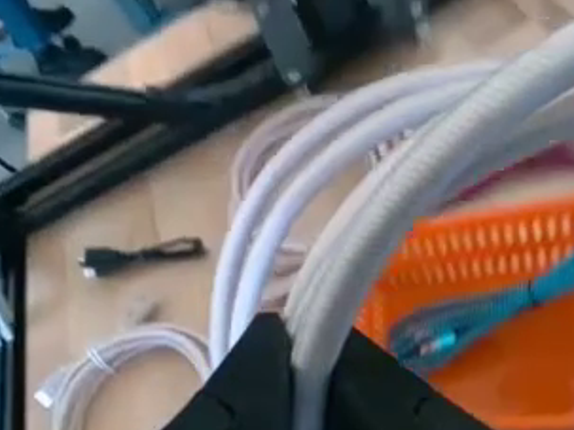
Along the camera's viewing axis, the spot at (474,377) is 33.4 cm out.
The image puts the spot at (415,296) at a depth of 35.9 cm.
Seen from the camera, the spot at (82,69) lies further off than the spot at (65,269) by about 168.9 cm.
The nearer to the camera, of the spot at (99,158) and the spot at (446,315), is the spot at (446,315).
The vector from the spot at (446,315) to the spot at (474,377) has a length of 3.6 cm.
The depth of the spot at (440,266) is 35.1 cm.
